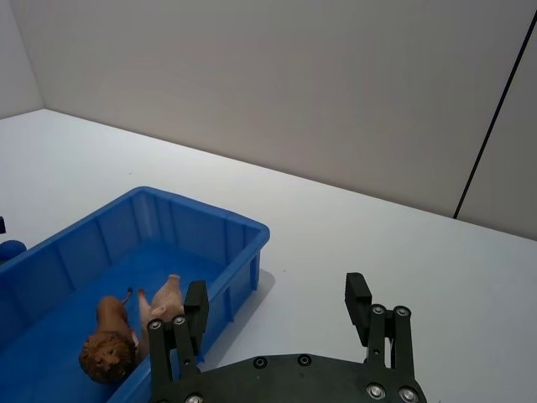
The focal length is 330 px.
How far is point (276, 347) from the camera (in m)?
0.303
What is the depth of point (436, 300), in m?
0.350
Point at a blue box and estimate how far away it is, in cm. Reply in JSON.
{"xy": [152, 234], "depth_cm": 41.1}
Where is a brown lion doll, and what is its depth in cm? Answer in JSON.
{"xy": [106, 358], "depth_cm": 21.9}
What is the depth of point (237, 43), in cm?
50.6
